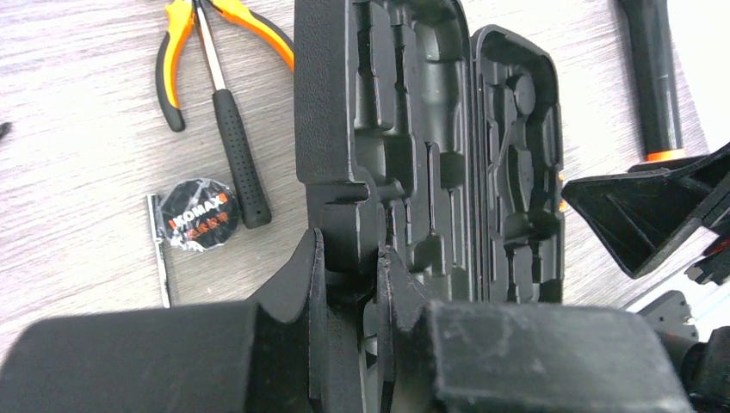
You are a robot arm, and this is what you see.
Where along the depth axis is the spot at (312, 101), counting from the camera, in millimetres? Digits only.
136
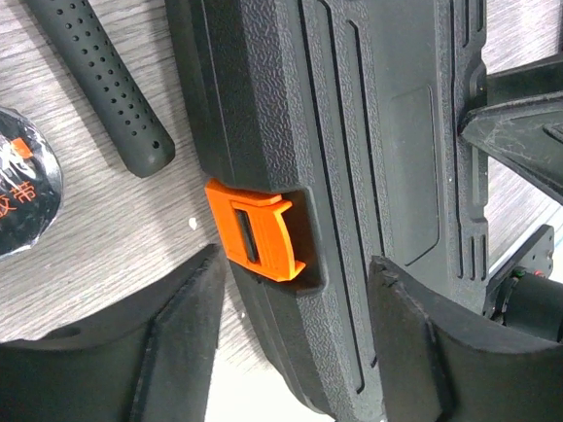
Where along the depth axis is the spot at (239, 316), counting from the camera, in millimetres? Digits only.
229
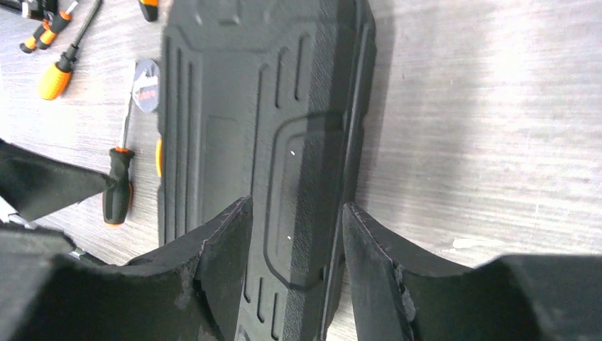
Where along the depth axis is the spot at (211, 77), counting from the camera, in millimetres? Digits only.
173
